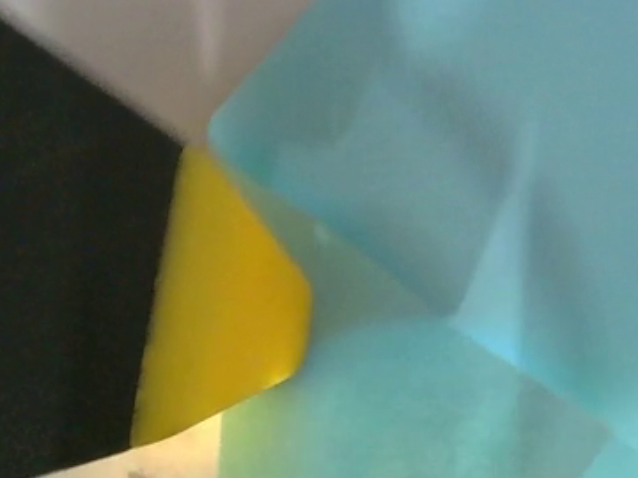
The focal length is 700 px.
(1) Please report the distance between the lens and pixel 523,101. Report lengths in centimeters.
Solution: 11.5
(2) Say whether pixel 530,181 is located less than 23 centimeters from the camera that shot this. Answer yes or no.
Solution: yes
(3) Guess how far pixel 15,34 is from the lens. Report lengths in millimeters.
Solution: 76
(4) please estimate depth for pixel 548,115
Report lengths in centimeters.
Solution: 11.3
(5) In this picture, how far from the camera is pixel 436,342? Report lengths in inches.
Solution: 4.3
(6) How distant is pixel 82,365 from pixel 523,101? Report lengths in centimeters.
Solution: 8.0
